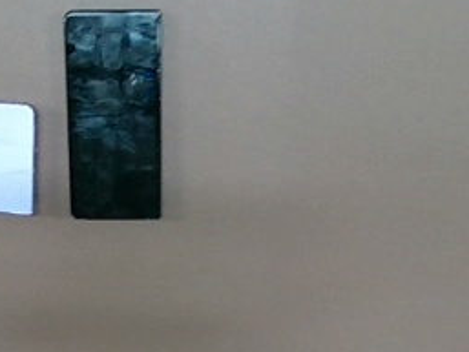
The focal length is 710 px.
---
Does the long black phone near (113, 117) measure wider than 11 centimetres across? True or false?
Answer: false
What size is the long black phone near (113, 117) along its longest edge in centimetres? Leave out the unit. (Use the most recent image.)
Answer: 15.7
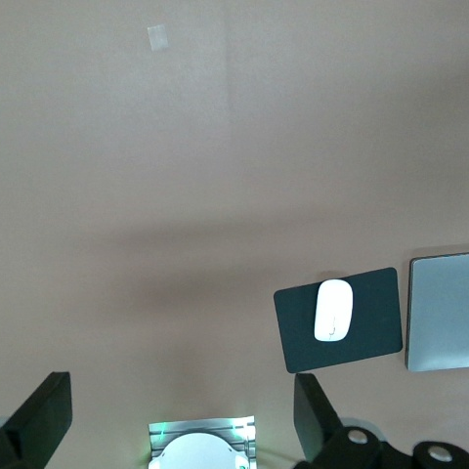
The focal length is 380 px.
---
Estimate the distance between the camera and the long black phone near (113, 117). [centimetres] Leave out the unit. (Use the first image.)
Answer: 53.8
